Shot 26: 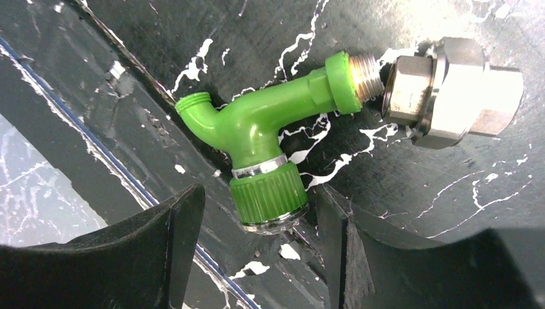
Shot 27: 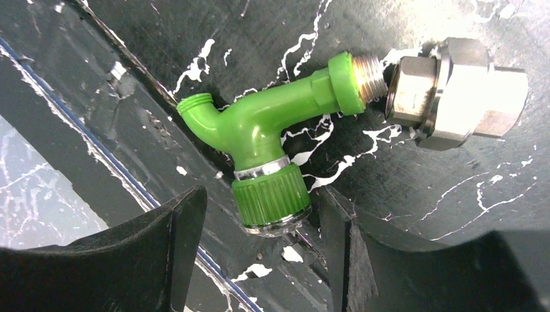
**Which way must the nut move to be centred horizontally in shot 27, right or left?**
Left

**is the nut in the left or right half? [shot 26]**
Right

